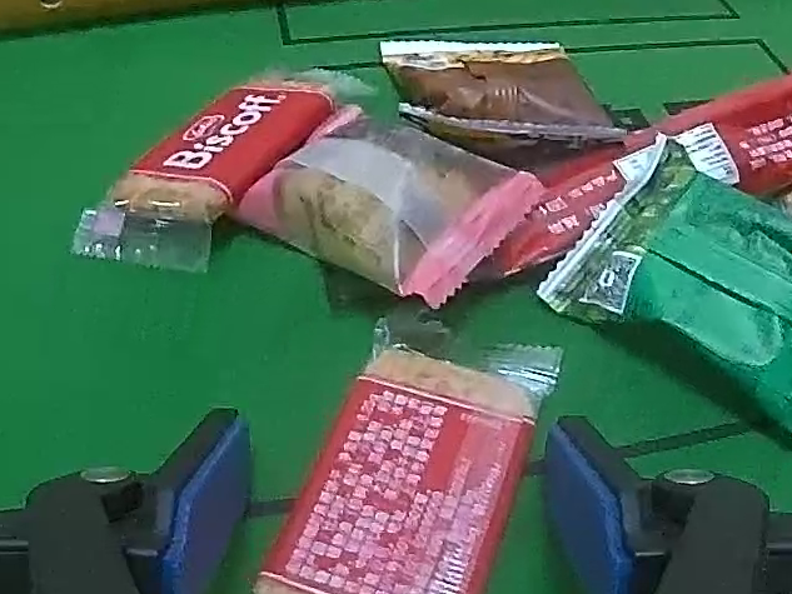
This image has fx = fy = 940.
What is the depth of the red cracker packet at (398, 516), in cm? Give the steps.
Physical size ≈ 3.6 cm
Edge pixels: (308, 475), (494, 560)
Size in pixels = sqrt((494 - 308)^2 + (560 - 475)^2) = 205 px
Depth = focal length * physical size / size in pixels = 940 * 3.6 / 205 = 16.5 cm
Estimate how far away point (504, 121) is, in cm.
22.4
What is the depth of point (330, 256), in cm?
20.2
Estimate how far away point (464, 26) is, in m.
0.296
